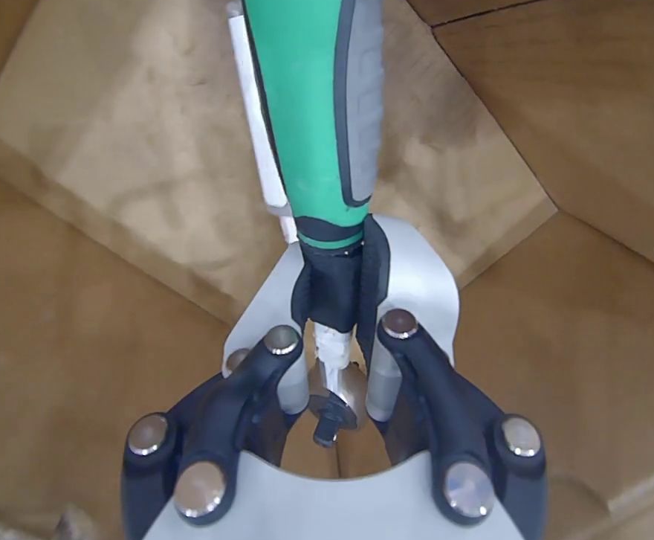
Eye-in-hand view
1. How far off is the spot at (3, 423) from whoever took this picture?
14.2 cm
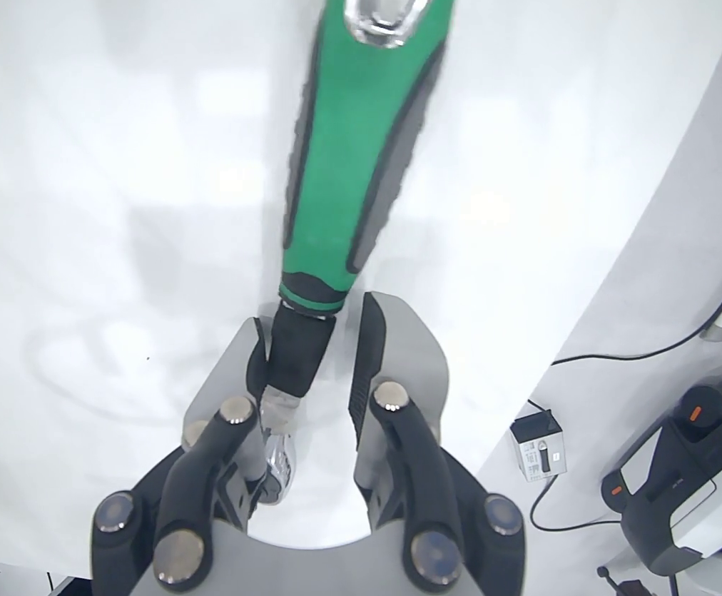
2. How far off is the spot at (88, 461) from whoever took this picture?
16.8 cm
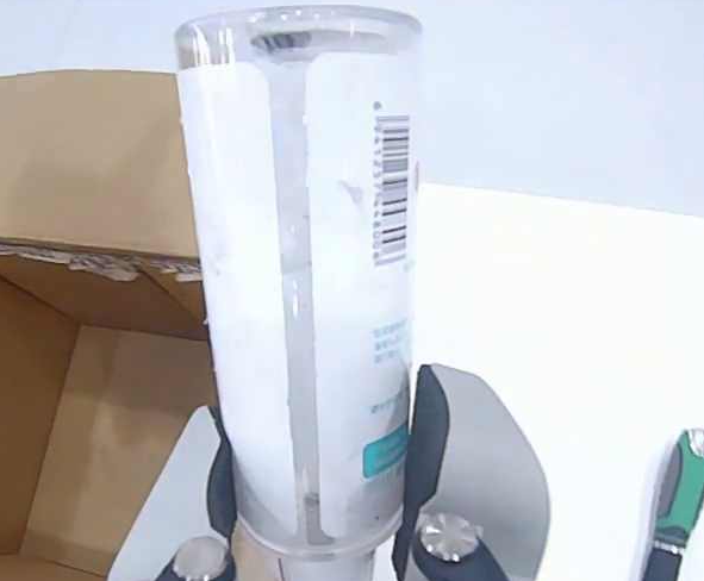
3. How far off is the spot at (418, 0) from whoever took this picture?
147.1 cm
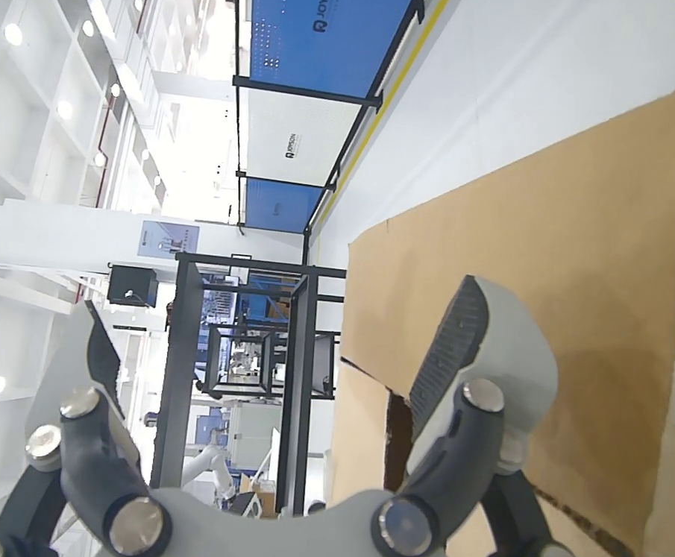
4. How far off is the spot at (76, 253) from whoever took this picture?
384.6 cm
